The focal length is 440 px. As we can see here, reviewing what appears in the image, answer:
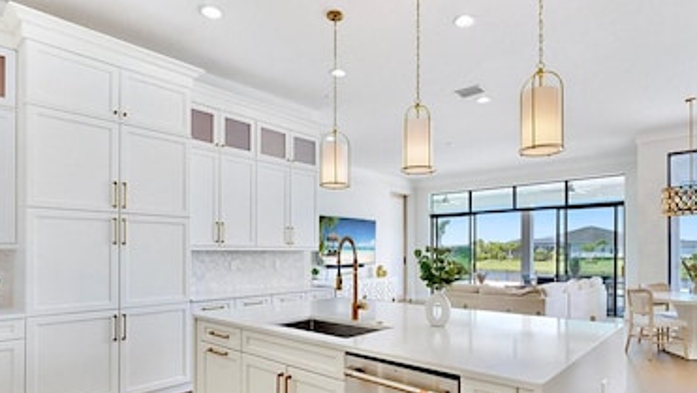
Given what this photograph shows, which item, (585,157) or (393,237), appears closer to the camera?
(585,157)

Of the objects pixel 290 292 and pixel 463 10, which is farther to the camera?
pixel 290 292

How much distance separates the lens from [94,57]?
12.1ft

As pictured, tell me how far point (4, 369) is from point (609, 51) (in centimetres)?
527

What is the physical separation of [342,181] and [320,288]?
2.98 metres

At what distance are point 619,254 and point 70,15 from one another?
27.0 feet

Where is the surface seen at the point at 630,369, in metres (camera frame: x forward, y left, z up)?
(4.39, -3.06, -1.88)

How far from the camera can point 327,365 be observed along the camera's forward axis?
6.77 ft

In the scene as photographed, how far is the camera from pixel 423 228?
10.3m

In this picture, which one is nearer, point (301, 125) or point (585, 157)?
point (301, 125)

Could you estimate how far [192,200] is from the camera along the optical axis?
438 centimetres

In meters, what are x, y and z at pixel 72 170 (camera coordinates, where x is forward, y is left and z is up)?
(3.51, 2.04, 0.17)

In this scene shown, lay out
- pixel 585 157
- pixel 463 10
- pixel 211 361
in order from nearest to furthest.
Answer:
pixel 211 361 → pixel 463 10 → pixel 585 157

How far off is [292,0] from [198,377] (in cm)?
268

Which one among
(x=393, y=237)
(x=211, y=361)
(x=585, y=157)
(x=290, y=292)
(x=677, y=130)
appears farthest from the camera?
(x=393, y=237)

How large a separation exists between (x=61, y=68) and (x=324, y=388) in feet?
10.1

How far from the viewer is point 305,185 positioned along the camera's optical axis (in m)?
5.43

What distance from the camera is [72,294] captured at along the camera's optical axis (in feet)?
11.1

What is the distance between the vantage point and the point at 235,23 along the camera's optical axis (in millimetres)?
3676

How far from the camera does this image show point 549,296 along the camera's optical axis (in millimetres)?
5261

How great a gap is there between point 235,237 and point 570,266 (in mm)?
6399

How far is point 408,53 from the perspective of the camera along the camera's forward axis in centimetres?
405

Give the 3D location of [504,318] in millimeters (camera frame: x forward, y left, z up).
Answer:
(2513, -940, -737)
